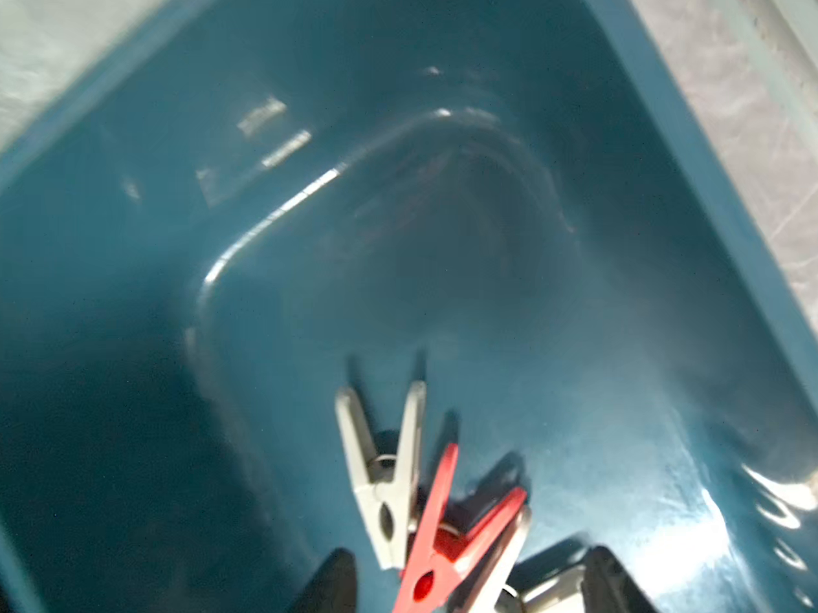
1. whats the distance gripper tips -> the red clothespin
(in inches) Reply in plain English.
Distance from the fingertips to the red clothespin: 1.8 in.
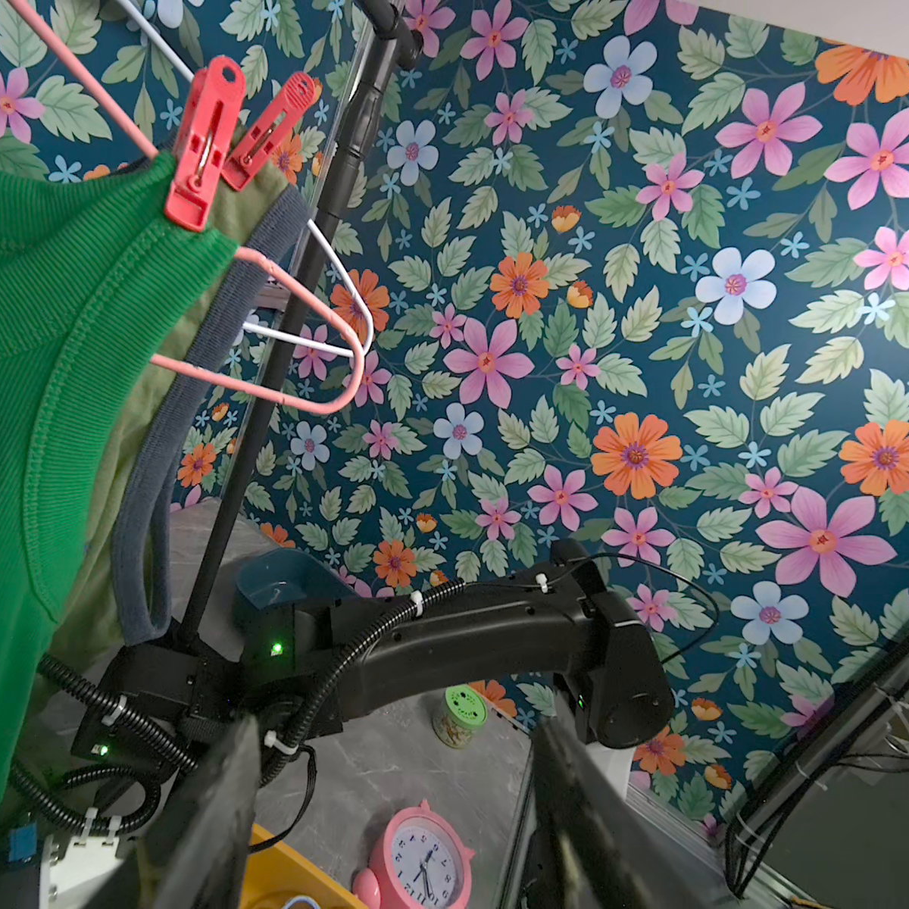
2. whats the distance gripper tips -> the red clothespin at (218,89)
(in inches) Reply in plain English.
Distance from the fingertips to the red clothespin at (218,89): 8.2 in.
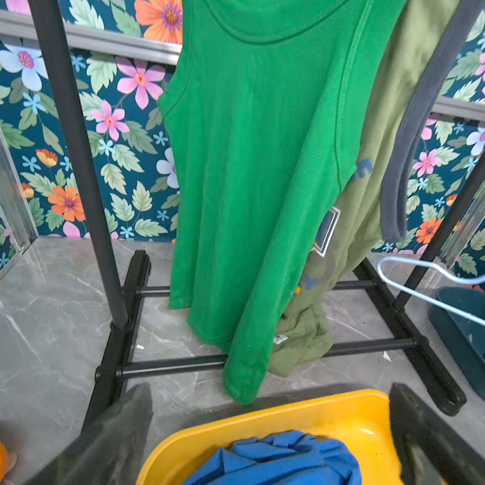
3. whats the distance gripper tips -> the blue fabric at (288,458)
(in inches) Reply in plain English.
Distance from the fingertips to the blue fabric: 11.4 in.
